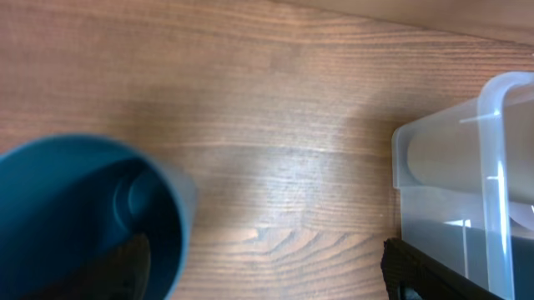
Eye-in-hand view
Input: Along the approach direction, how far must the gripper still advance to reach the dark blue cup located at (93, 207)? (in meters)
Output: 0.094
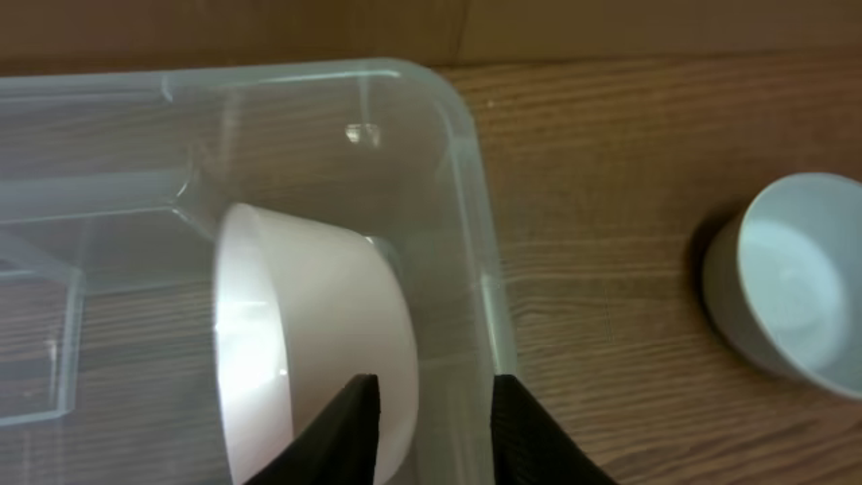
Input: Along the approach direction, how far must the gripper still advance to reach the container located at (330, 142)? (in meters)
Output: 0.086
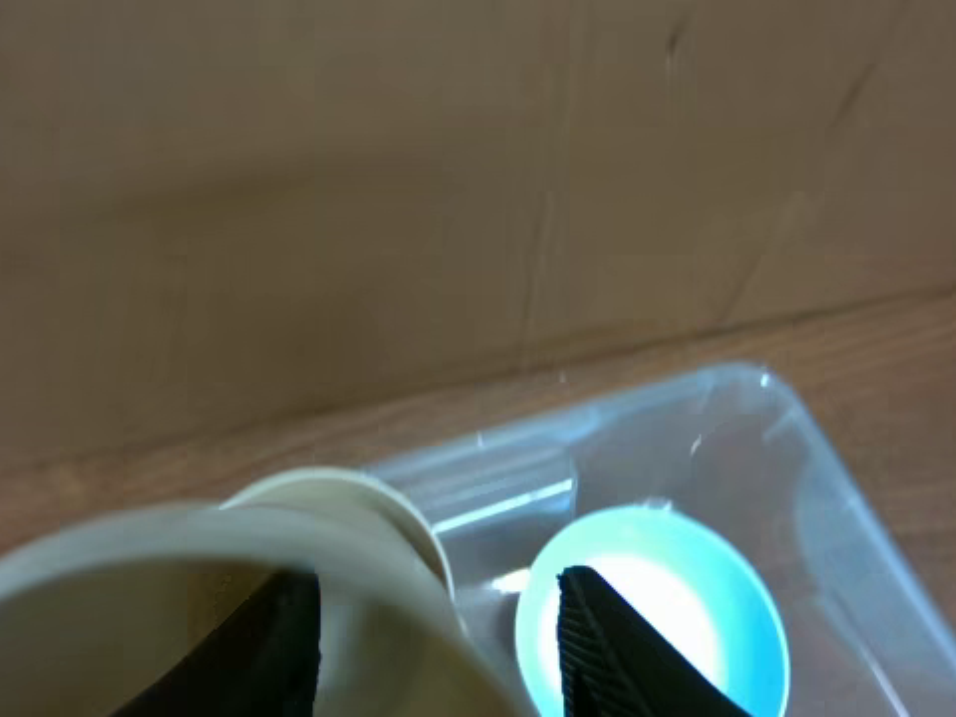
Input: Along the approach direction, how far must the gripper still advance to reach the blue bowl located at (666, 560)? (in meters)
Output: 0.171
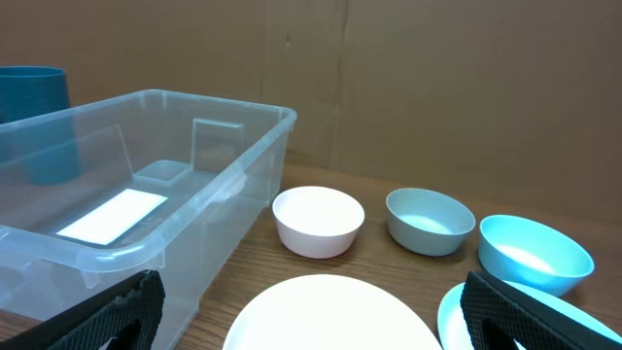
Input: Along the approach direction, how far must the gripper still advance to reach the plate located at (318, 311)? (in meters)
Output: 0.149
